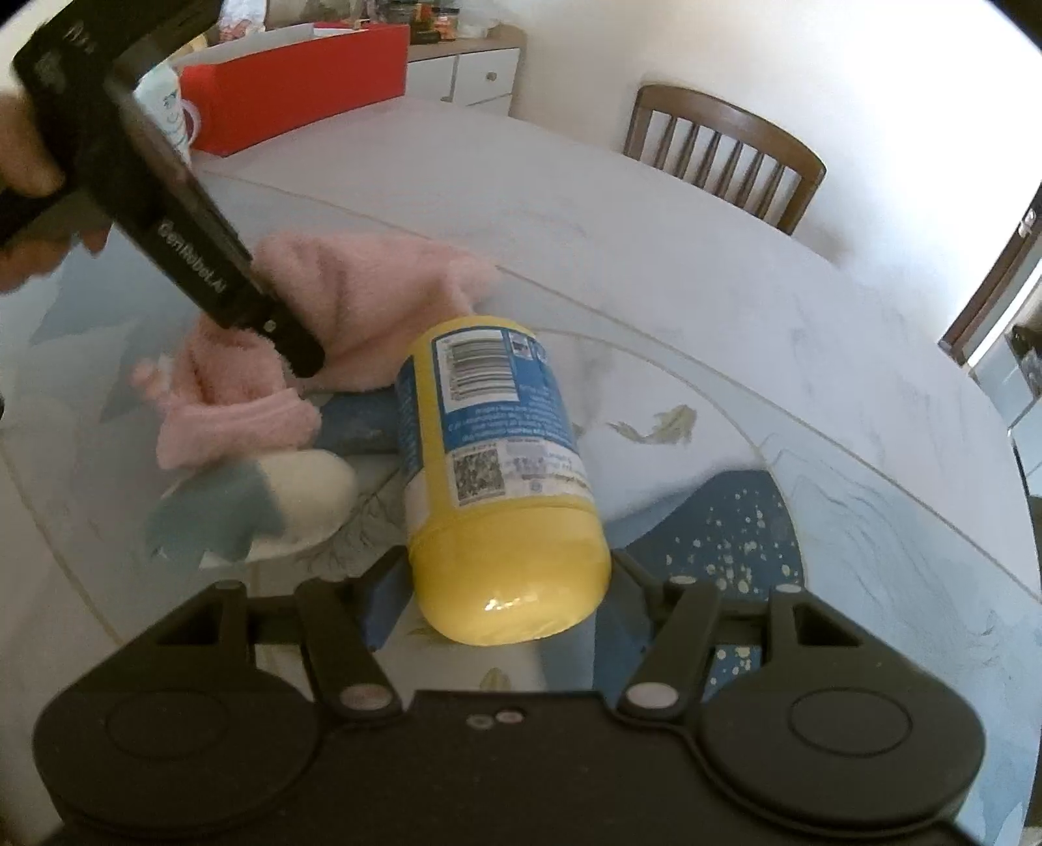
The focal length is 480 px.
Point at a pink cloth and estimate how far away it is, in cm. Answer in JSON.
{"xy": [366, 295], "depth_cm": 19.9}
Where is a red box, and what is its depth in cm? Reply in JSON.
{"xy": [254, 98], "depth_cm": 35.8}
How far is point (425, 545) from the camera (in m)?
0.121
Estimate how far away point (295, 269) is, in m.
0.183
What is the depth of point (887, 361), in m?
0.323
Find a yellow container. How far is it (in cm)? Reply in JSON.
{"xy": [508, 547], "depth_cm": 11.5}
